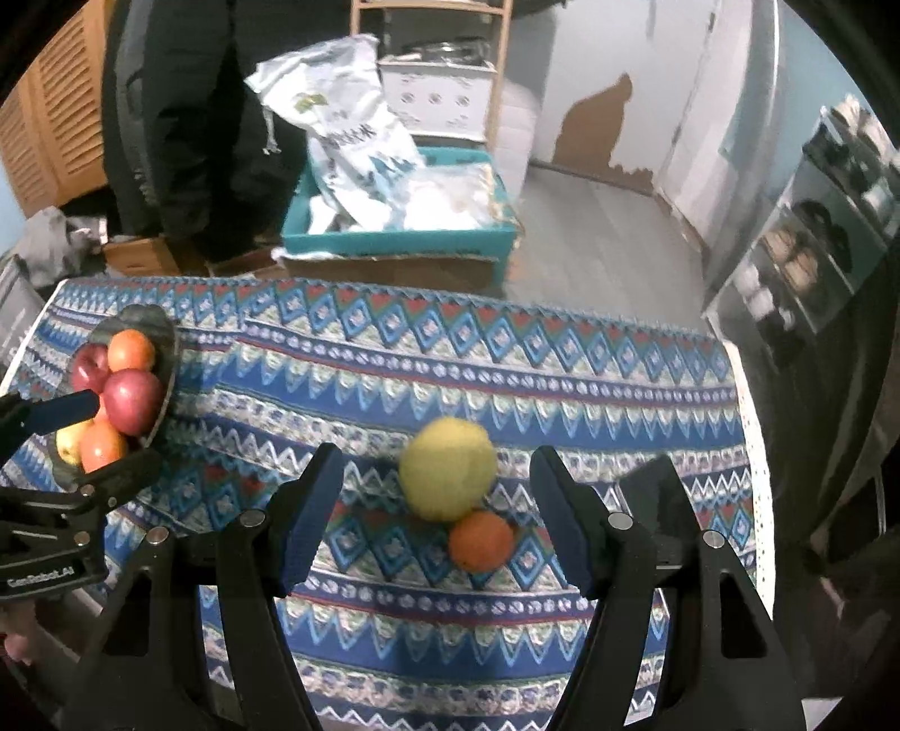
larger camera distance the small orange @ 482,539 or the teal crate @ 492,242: teal crate
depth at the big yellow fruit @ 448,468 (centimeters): 22.9
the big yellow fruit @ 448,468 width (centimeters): 6.6
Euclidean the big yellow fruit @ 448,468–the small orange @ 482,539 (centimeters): 5.8
